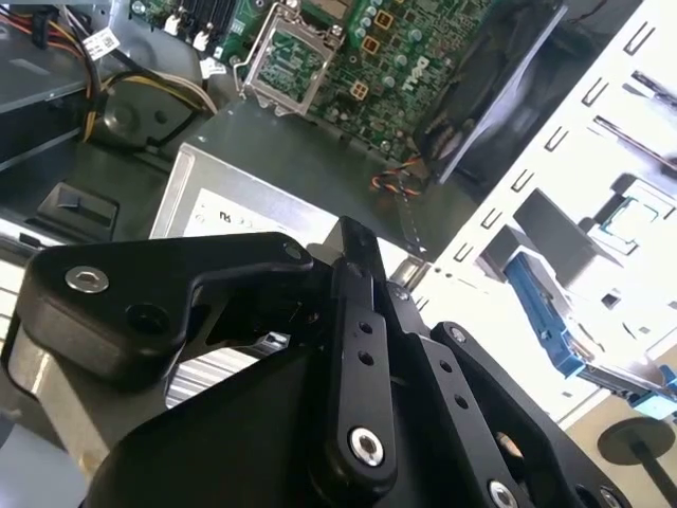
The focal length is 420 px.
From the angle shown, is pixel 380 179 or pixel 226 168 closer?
pixel 226 168

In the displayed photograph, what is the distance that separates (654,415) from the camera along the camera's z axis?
295mm

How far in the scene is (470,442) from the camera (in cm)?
7.1

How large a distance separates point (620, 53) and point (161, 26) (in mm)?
288

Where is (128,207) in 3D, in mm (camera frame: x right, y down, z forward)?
(-153, -33, 305)

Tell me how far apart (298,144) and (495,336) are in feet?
1.051

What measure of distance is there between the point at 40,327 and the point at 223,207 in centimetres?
15.6

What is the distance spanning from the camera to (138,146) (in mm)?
356

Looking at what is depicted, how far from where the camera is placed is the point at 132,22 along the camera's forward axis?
30.8 centimetres

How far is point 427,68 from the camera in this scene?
0.314 m

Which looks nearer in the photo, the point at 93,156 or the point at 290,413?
the point at 290,413

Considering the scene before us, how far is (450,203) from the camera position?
9.56 inches

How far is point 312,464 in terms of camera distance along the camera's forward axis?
0.062m

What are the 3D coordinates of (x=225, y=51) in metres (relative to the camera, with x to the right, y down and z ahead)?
(-0.083, -0.150, 0.308)

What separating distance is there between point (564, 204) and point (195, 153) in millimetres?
324

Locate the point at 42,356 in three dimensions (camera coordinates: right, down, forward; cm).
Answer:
(-4.8, 1.7, 6.8)

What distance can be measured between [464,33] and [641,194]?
21.1 cm

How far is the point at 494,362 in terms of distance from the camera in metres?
0.108

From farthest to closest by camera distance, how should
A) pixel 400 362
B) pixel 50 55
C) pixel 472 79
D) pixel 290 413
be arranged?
pixel 50 55 → pixel 472 79 → pixel 400 362 → pixel 290 413

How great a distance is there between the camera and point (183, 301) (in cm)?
7.7

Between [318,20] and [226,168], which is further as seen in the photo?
[318,20]

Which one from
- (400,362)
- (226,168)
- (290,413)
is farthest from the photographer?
(226,168)

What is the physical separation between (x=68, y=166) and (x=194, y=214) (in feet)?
0.488
